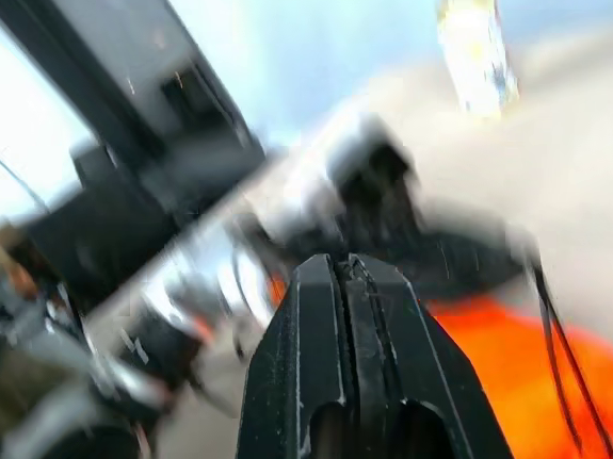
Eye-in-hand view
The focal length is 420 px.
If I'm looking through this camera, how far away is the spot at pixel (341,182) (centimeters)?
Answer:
roughly 22.4 cm
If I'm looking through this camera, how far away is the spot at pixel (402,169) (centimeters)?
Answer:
roughly 23.2 cm
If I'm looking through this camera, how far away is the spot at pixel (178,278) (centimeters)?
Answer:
roughly 28.8 cm
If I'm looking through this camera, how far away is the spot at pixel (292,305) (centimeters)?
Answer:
roughly 7.3 cm
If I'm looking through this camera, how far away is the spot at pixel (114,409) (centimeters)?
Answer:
roughly 28.5 cm
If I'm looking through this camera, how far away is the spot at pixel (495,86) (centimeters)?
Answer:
roughly 47.4 cm
